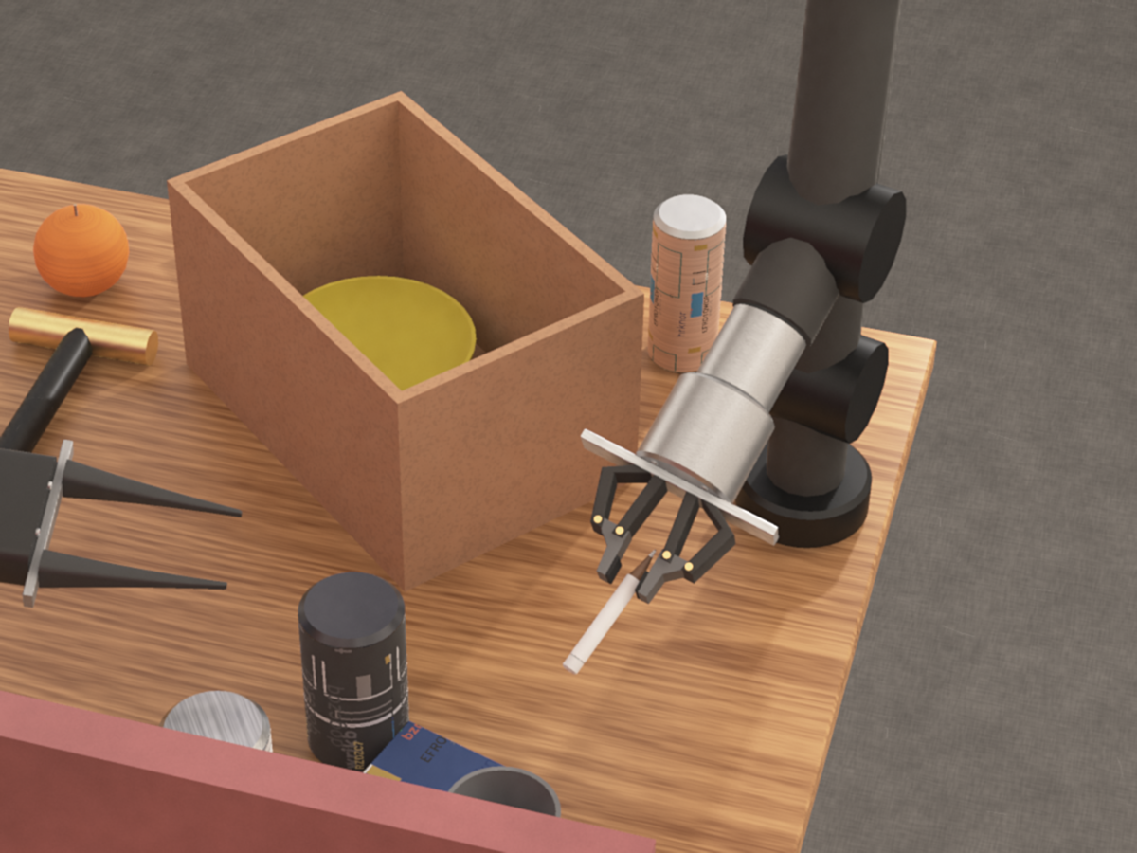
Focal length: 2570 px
range the pen at (605, 618) to the hammer at (66, 364): 0.57 m
farther from lens, the surface at (550, 254) or the pen at (605, 618): The surface at (550, 254)
Euclidean the surface at (552, 746)–the can at (352, 667): 0.16 m
the can at (352, 667) observed depth: 1.57 m
depth reading for the surface at (266, 255): 1.92 m
the hammer at (66, 364) distance to camera: 1.91 m
farther from camera (the surface at (945, 273) vs the surface at (907, 690)): The surface at (945, 273)
depth of the surface at (552, 746): 1.66 m
